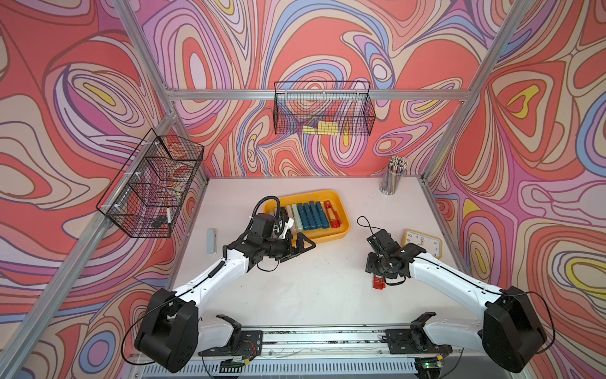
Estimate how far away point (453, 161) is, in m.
1.05
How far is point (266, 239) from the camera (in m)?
0.70
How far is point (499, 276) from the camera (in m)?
0.80
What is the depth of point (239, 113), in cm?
100.0
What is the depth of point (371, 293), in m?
0.86
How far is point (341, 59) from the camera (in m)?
0.86
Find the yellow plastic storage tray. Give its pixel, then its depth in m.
(338, 199), 1.056 m
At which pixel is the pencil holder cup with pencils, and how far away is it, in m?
(397, 165), 1.026 m
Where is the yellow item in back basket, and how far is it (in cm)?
(323, 125), 92.5 cm
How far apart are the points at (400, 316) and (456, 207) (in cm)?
54.2
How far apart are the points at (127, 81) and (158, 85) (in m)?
0.13
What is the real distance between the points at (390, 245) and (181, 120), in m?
0.97
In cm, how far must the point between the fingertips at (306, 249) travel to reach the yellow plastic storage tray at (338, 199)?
34.3
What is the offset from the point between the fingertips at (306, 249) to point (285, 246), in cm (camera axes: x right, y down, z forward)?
-6.7, -2.5, -7.3
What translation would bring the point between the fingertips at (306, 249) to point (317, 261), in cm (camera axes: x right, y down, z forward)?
4.6, 7.7, 13.3
